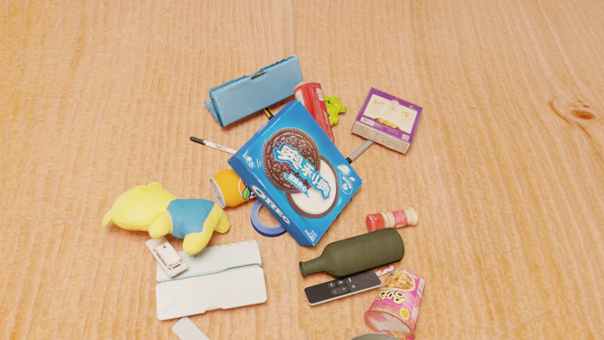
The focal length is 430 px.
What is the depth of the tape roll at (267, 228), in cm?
91.0
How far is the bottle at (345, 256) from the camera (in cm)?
85.5
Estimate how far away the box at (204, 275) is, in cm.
81.0
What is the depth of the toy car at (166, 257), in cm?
81.1
